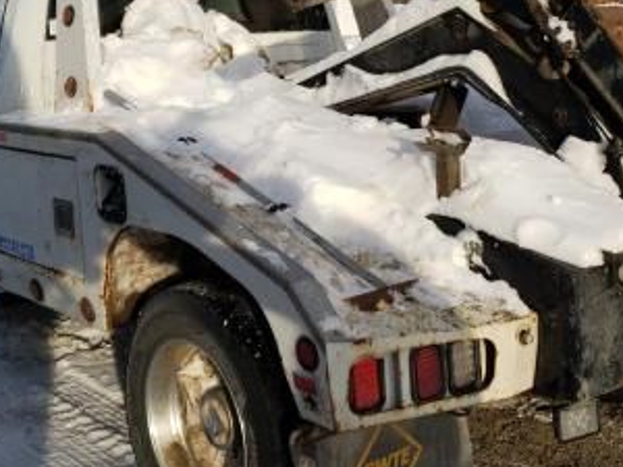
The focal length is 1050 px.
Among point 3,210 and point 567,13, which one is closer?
point 567,13

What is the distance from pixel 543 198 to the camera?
10.6 ft

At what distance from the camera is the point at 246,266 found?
3086mm

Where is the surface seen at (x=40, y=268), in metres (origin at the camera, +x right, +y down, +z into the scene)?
(-1.12, 0.14, 4.39)

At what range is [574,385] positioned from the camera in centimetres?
304

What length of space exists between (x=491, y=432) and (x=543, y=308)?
1.54 meters

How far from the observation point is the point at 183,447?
12.0 ft

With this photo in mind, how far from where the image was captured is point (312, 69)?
14.0 ft

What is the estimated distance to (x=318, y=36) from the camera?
18.0 feet

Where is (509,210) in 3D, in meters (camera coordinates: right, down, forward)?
(0.60, -0.07, 3.18)

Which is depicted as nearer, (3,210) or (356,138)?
(356,138)

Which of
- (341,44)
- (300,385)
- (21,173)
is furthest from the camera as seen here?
(341,44)

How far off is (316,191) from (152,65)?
1.35 m

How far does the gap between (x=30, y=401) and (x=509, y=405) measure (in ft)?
7.18

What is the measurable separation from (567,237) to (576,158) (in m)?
0.52

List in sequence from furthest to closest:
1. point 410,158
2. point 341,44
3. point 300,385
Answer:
point 341,44 → point 410,158 → point 300,385

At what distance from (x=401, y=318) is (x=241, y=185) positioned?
2.85 feet

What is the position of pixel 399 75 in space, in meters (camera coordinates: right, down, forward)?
(0.33, -0.59, 3.93)

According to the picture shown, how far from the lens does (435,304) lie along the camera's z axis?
9.81 ft

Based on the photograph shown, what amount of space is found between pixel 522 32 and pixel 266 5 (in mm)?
2129

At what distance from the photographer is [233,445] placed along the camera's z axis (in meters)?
3.46

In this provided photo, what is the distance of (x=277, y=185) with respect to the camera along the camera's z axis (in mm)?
3481

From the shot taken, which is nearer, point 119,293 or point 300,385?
point 300,385
